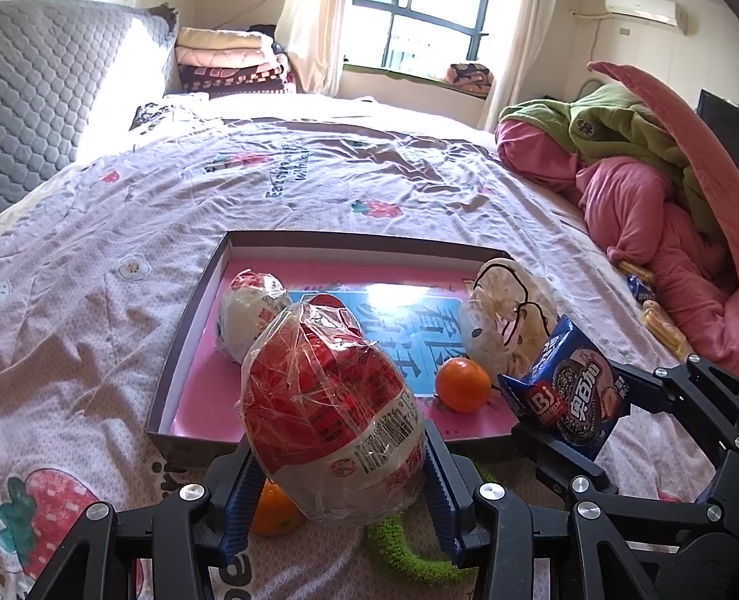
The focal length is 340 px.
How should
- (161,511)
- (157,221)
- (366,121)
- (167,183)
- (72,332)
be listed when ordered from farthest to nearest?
(366,121) > (167,183) > (157,221) > (72,332) > (161,511)

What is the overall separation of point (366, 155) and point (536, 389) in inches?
24.32

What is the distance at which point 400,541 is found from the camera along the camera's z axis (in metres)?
0.13

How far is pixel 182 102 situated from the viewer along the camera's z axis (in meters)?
1.00

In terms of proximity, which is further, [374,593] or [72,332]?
[72,332]

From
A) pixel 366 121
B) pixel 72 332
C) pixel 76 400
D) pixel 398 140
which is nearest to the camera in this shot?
pixel 76 400

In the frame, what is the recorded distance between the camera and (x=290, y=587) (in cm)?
11.5

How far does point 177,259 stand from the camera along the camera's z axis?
30.1cm

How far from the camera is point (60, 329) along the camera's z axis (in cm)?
18.8

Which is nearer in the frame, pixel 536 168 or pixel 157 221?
pixel 157 221

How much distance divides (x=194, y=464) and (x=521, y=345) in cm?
23.7

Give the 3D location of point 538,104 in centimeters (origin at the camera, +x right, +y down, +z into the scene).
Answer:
(55.0, -64.5, 86.2)

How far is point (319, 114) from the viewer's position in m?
0.99

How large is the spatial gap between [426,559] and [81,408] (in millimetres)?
245

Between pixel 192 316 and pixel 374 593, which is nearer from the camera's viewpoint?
pixel 374 593

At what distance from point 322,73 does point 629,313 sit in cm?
248.7

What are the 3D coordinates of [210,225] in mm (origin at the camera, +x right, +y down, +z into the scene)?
(-184, -92, 360)

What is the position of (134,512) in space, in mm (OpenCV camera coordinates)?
(-59, 52, 57)

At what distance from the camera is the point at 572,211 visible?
729 mm

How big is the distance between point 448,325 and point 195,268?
24.3 cm

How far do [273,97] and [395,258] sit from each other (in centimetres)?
134.1

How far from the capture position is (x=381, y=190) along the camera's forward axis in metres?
0.51

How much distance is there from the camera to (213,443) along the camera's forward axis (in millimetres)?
139
